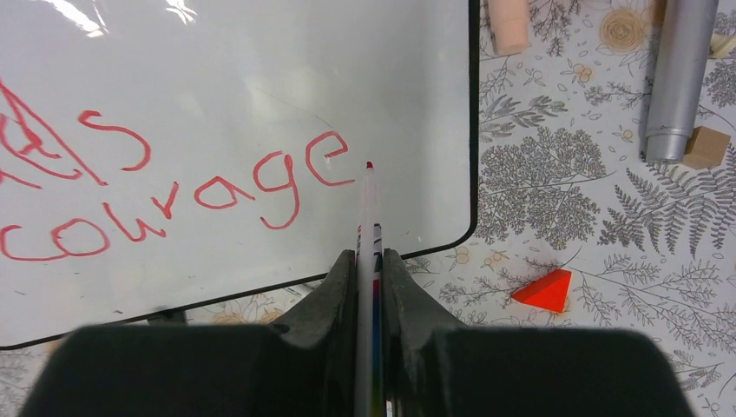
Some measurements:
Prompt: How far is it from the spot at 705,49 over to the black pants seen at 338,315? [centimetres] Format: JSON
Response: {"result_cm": null}

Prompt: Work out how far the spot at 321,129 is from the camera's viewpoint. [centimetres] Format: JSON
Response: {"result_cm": 21.4}

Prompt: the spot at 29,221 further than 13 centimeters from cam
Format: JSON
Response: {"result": true}

